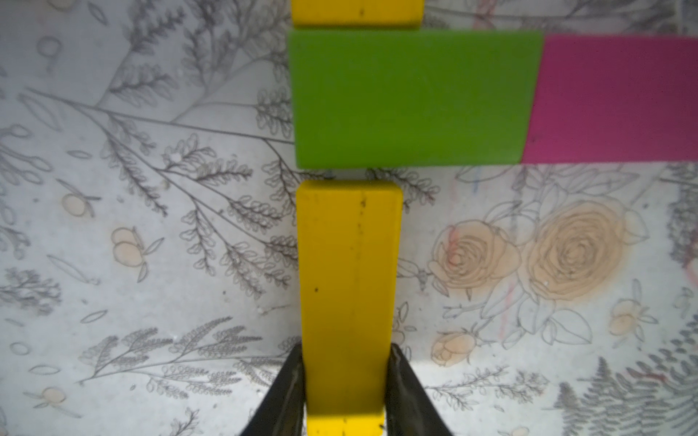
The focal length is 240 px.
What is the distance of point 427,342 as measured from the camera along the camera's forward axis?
10.1cm

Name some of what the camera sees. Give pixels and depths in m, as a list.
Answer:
- green block (412, 98): 0.060 m
- yellow block (349, 264): 0.073 m

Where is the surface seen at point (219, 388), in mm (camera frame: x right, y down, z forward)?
(-52, 66, 102)

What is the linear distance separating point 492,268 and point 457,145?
2.05 inches

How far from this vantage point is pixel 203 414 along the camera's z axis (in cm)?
10.6

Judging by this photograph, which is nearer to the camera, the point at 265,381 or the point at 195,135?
the point at 195,135

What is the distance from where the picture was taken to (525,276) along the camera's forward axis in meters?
0.094

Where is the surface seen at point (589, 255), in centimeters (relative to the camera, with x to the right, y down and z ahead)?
(9.3, 1.3, 9.3)

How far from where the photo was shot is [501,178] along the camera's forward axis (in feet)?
0.270

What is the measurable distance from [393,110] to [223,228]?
0.208ft

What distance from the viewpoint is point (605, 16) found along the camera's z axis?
7.1 centimetres

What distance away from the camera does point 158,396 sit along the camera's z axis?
4.00 inches

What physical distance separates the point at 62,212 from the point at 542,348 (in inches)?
7.29

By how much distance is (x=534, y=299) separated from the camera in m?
0.097

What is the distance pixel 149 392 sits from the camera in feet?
0.330

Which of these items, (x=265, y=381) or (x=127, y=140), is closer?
(x=127, y=140)

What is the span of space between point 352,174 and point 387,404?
0.078 meters
